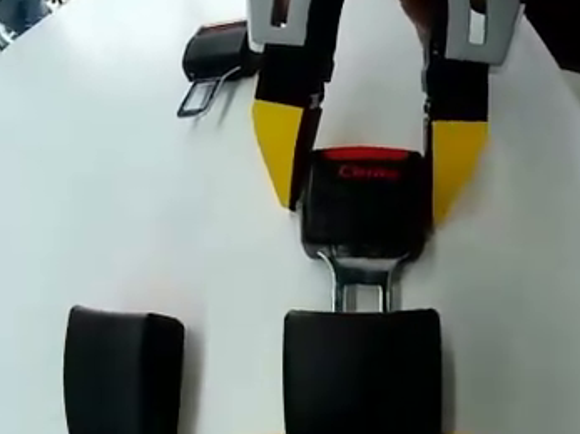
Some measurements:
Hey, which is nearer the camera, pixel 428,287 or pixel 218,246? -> Pixel 428,287.
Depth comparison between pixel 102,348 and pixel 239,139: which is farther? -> Pixel 239,139.
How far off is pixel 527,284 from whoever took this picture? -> 12.2 cm.
